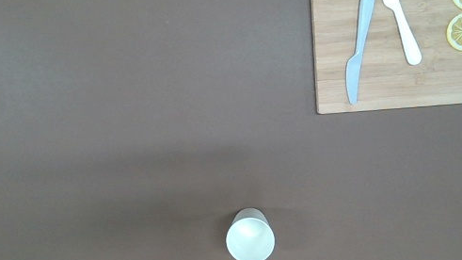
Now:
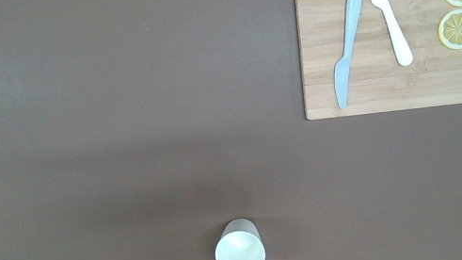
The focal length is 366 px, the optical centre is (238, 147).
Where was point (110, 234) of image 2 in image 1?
[123, 219]
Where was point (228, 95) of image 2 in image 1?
[243, 88]
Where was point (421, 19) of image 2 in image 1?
[430, 21]
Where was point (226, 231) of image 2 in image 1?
[237, 218]
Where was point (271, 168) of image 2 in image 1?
[282, 159]
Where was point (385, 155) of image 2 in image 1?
[392, 151]
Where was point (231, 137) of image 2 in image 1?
[245, 128]
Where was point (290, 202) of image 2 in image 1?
[299, 193]
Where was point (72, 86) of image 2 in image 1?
[94, 74]
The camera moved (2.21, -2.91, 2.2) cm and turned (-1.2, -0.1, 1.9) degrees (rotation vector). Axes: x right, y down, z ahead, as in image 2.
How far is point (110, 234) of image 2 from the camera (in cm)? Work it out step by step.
In image 1: (123, 219)
Lens distortion: small
Without the rotation = (123, 219) rotated by (1.2, 0.1, -1.9) degrees = (126, 215)
Parallax in y = 215 − 234 = -19 px
Pixels from centre = 215 − 147 = 68 px
Depth = (focal length × move down − pixels from centre × move ahead) ÷ parallax = (366 × (-2.91) − 68 × 2.2) ÷ (-19) = (-1065.06 − 149.6) ÷ (-19) = -1214.66 ÷ (-19) = 63.9 cm
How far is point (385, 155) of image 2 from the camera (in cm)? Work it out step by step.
In image 1: (392, 151)
Lens distortion: small
Without the rotation = (392, 151) rotated by (1.2, 0.1, -1.9) degrees = (393, 138)
Parallax in y = 138 − 155 = -17 px
Pixels from centre = 138 − 147 = -9 px
Depth = (focal length × move down − pixels from centre × move ahead) ÷ parallax = (366 × (-2.91) − (-9) × 2.2) ÷ (-17) = (-1065.06 − (-19.8)) ÷ (-17) = -1045.26 ÷ (-17) = 61.5 cm
